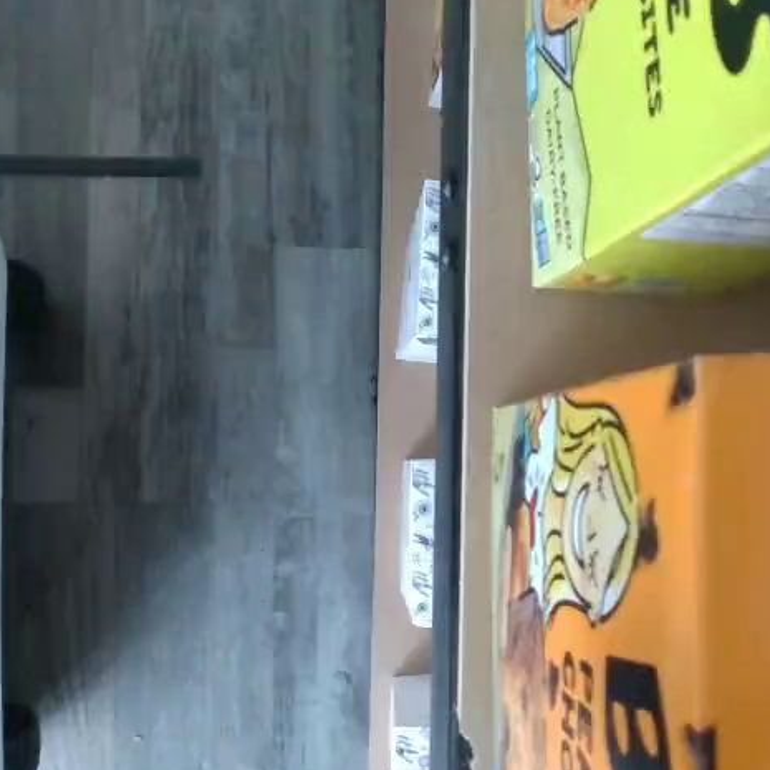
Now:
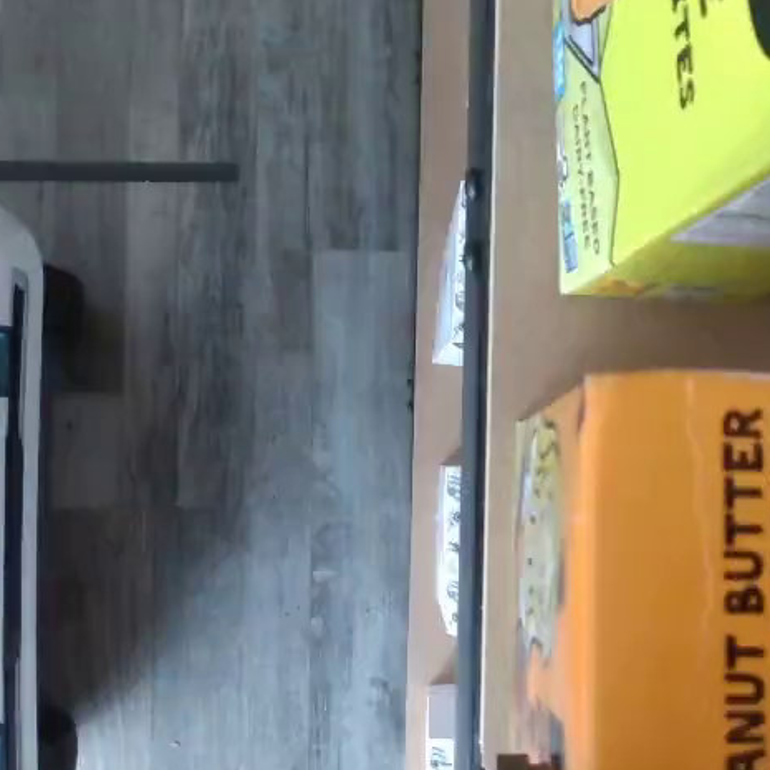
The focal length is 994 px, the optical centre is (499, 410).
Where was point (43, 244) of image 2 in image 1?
[7, 239]
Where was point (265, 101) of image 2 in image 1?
[228, 98]
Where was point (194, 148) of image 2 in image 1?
[155, 142]
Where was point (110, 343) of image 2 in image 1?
[71, 339]
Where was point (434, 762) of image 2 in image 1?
[399, 749]
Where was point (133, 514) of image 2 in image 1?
[95, 509]
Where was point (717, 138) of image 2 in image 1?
[684, 144]
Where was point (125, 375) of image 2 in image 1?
[86, 370]
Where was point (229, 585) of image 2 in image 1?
[192, 580]
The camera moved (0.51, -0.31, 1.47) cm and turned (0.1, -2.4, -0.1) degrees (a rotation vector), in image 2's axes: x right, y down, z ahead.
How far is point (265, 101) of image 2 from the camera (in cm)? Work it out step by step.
Match in image 1: (228, 98)
Lens distortion: small
With the camera's turn undone = (228, 98) rotated by (-0.1, 2.4, 0.1) degrees = (273, 103)
Parallax in x = 273 − 265 = 8 px, too small to triangulate
Depth ≈ 97.7 cm
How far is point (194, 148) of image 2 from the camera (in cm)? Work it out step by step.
Match in image 1: (155, 142)
Lens distortion: small
With the camera's turn undone = (155, 142) rotated by (-0.1, 2.4, 0.1) degrees = (202, 147)
Parallax in x = 202 − 194 = 8 px, too small to triangulate
Depth ≈ 96.7 cm
